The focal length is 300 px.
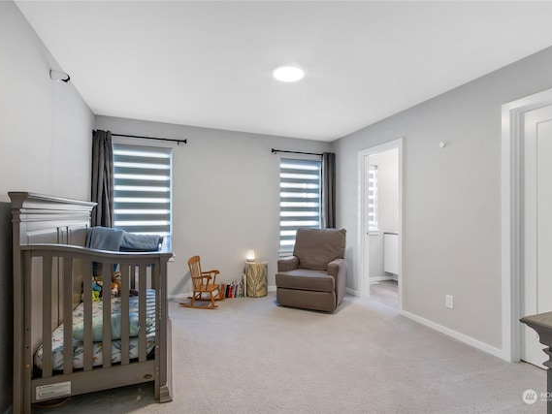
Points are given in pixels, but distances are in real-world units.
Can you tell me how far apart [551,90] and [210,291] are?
12.6 feet

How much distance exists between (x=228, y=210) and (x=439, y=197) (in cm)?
278

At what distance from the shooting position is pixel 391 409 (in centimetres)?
182

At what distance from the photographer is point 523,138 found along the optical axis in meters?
2.39

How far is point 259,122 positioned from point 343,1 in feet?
8.05

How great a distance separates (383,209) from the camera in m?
5.57

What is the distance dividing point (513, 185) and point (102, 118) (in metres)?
4.48

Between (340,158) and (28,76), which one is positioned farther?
(340,158)

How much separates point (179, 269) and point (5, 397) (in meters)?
2.51

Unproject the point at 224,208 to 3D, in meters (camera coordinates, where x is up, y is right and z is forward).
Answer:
(-0.03, -0.75, 4.49)

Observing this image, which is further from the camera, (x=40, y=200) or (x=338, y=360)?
(x=338, y=360)

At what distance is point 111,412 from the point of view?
183cm

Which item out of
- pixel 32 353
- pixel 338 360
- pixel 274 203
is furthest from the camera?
pixel 274 203

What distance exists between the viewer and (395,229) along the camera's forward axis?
18.4ft

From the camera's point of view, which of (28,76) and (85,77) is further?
(85,77)

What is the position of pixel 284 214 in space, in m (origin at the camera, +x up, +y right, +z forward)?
(-0.12, 0.14, 4.88)

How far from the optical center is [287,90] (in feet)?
9.89

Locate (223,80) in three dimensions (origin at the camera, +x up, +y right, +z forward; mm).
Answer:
(1155, -478, 2807)

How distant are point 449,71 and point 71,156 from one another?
3.47 meters

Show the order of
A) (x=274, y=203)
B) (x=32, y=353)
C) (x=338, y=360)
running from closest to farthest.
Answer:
(x=32, y=353), (x=338, y=360), (x=274, y=203)

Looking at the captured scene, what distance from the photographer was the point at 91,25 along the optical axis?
2.01 metres

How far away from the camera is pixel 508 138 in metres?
2.43

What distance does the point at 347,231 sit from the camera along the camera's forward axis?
186 inches
